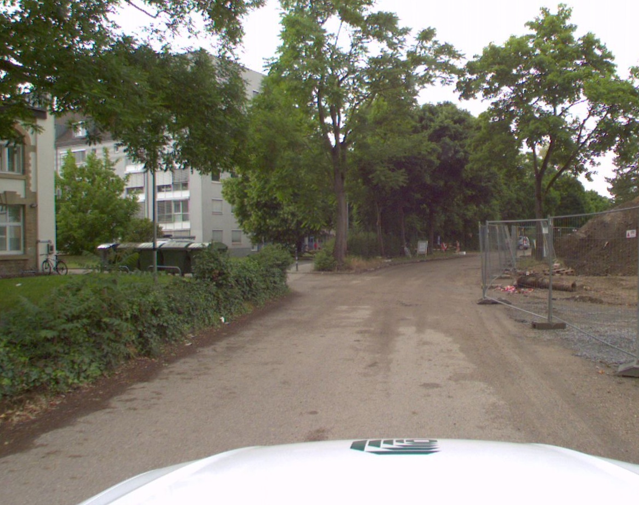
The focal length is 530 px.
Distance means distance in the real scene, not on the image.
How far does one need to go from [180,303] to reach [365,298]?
5.97m

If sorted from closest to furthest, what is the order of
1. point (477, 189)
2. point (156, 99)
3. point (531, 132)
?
point (156, 99), point (531, 132), point (477, 189)

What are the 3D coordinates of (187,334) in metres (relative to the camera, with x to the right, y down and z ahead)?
(-1.99, 1.25, 8.64)

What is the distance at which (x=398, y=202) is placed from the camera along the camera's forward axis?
3475 centimetres

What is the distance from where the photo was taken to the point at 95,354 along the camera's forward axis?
6411 mm

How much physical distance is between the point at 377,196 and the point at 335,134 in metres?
6.29

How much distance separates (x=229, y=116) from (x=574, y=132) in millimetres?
19286

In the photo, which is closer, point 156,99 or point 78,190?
point 156,99

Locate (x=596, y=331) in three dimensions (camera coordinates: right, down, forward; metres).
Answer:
(4.60, 1.30, 8.33)

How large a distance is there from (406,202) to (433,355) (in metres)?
26.5

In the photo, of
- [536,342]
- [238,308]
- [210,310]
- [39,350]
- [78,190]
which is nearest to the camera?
[39,350]

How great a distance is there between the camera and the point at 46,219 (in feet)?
88.5

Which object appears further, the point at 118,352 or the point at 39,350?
the point at 118,352

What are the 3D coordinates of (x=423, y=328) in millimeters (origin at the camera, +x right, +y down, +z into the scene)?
(1871, 1308, 9242)

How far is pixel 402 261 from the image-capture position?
30.5 meters

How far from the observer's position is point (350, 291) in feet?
50.6

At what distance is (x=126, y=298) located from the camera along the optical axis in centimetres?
726

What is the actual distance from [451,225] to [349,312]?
42.4 meters

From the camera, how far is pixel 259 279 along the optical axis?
505 inches

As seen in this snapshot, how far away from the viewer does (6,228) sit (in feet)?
85.1

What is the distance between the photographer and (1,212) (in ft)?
86.3

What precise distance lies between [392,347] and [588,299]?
7416 millimetres

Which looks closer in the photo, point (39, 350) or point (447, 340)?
point (39, 350)
